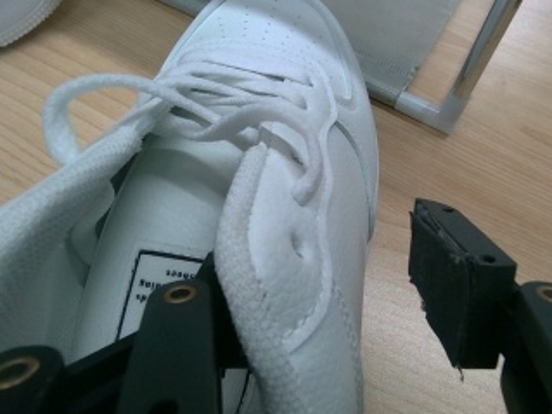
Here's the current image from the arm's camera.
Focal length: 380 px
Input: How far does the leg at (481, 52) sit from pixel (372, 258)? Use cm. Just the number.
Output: 10.7
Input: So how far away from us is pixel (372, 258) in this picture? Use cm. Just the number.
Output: 17.6
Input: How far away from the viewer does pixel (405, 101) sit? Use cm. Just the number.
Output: 21.1
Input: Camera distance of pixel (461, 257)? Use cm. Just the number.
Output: 7.2
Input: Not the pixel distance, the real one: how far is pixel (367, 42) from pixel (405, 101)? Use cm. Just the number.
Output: 5.6
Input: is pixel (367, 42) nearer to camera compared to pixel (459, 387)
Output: No.
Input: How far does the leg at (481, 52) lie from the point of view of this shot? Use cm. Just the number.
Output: 16.3
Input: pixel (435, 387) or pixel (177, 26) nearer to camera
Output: pixel (435, 387)
